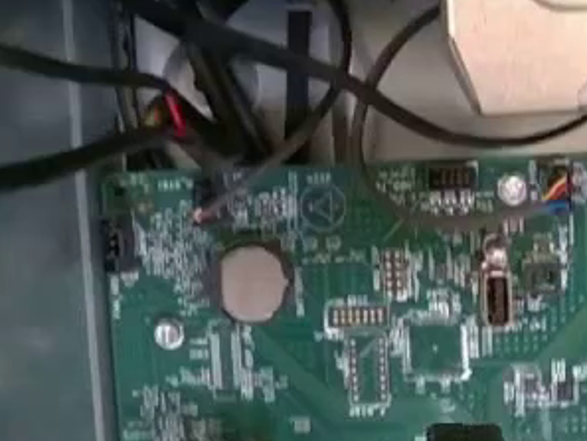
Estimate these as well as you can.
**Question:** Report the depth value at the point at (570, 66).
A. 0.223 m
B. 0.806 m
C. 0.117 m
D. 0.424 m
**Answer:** C.

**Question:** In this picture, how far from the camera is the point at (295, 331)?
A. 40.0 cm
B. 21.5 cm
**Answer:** B.

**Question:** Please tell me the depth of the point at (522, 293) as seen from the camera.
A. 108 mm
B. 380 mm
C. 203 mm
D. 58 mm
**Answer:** C.

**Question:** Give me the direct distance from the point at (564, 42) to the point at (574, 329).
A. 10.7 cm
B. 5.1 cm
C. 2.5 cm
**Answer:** A.

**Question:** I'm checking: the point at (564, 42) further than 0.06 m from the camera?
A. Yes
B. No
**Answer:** A.

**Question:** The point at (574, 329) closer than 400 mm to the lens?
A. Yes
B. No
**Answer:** A.

